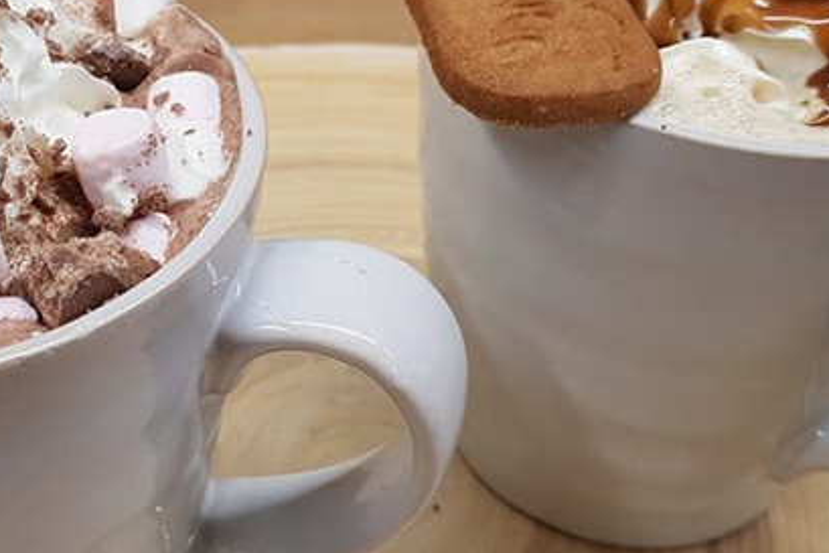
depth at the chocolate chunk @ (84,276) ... 22.7 centimeters
